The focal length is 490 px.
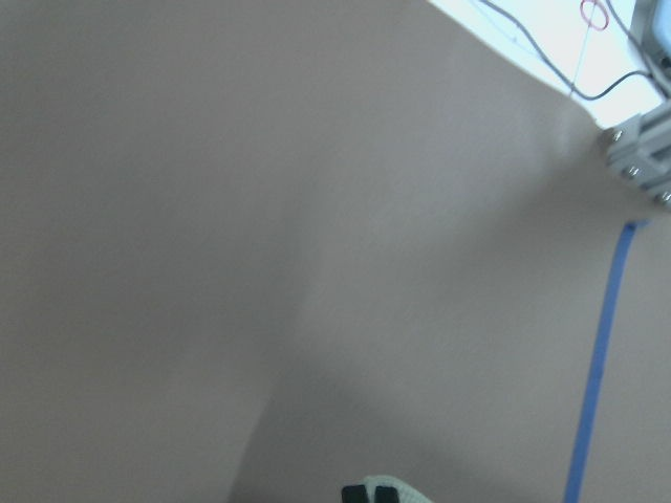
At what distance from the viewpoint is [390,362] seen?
0.237m

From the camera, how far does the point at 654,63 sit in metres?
0.573

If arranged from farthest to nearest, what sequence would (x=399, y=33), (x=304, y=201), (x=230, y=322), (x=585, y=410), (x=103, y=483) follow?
(x=399, y=33)
(x=585, y=410)
(x=304, y=201)
(x=230, y=322)
(x=103, y=483)

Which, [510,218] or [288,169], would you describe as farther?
[510,218]

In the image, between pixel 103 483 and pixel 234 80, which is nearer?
pixel 103 483

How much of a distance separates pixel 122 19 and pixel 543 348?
0.276 metres

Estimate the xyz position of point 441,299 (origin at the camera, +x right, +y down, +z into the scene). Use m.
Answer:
(0.056, 0.024, 0.257)

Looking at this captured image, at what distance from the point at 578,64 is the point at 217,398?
0.517 meters

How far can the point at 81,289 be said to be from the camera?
0.640 ft

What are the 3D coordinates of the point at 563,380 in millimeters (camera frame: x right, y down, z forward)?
(127, 71, 273)

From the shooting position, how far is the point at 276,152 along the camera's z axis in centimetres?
24.3

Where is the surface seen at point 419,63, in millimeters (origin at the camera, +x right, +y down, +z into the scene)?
(51, -115, 294)

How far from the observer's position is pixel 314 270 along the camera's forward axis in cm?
23.4

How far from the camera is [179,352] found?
0.203 metres

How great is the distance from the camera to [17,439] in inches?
6.87

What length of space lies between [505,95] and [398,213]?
12.2 centimetres

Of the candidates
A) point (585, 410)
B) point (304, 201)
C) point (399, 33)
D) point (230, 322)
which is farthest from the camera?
point (399, 33)

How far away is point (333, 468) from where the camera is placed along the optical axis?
0.699 feet

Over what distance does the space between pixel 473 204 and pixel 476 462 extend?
138mm

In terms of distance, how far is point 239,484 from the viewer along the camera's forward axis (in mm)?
198

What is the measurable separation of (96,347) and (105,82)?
0.118 meters

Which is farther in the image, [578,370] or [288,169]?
[578,370]

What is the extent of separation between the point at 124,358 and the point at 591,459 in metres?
0.246
